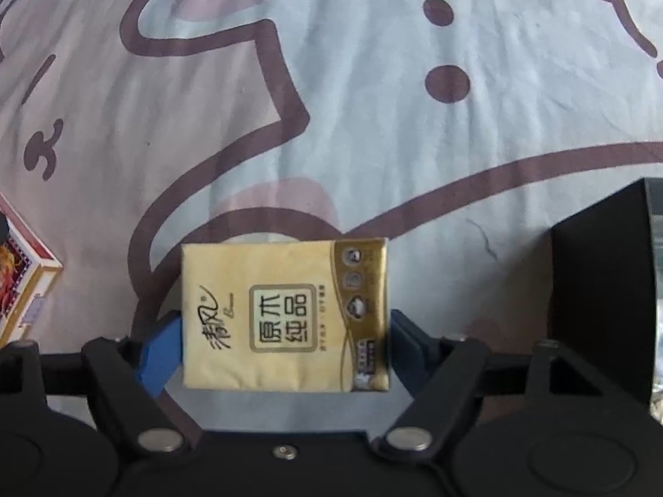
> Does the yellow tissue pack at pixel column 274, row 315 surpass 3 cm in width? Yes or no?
yes
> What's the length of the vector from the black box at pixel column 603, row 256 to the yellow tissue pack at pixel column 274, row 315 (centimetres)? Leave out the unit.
10.9
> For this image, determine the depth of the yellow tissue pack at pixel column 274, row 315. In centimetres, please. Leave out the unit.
12.1
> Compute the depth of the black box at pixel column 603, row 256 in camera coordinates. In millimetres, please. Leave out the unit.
109
